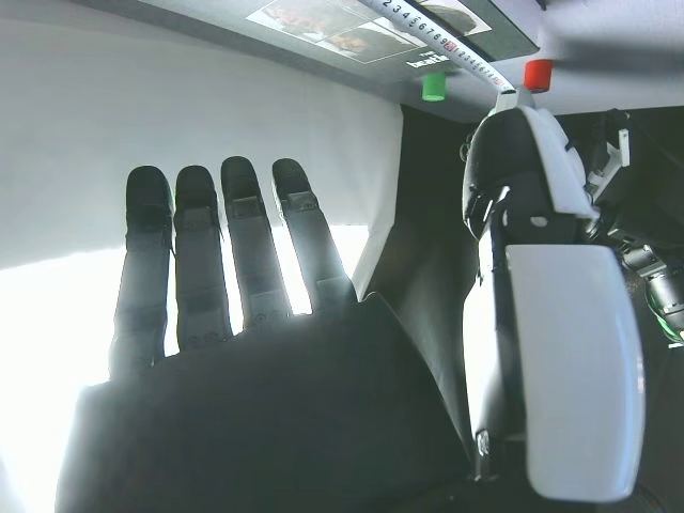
* **estimated depth of the surface at (73, 67):** 253mm.
* **range the surface at (8, 280) to the surface at (30, 161):** 95mm.
* **real distance the surface at (281, 37) to the surface at (151, 50):** 127mm.
